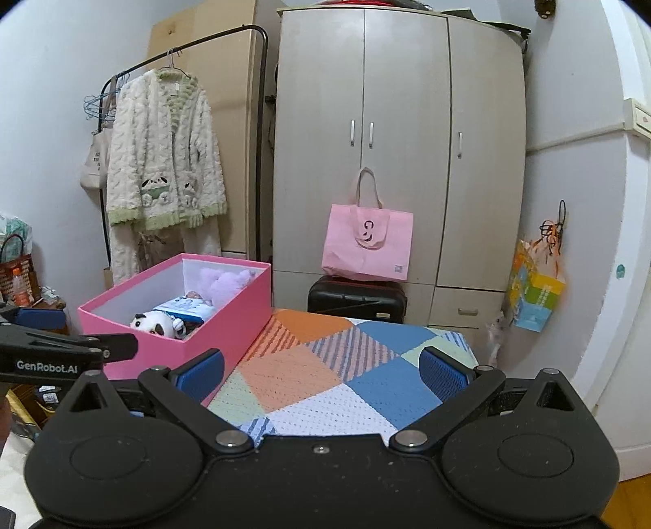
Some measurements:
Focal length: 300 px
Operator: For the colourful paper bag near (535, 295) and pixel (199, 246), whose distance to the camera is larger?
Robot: pixel (199, 246)
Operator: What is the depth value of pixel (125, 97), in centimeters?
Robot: 76.6
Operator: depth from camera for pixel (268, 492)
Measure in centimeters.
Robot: 4.2
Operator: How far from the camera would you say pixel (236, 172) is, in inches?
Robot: 51.3
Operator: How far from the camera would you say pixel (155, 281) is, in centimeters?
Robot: 49.9
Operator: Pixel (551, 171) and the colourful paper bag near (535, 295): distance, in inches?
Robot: 19.3
